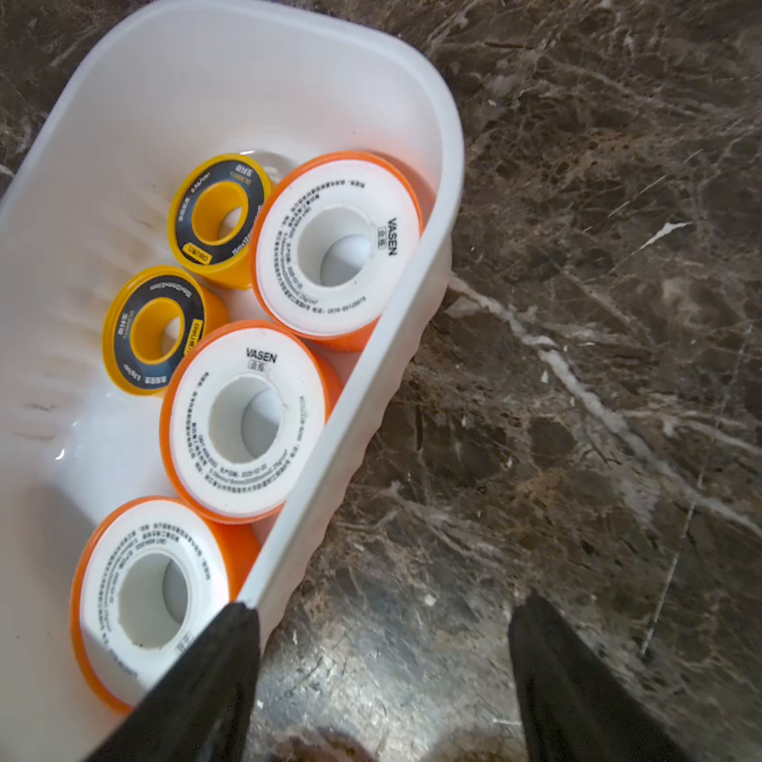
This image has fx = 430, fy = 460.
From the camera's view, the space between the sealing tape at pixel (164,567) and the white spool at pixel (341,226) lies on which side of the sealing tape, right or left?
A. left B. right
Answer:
B. right
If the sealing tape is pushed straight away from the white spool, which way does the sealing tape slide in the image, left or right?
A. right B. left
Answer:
B. left
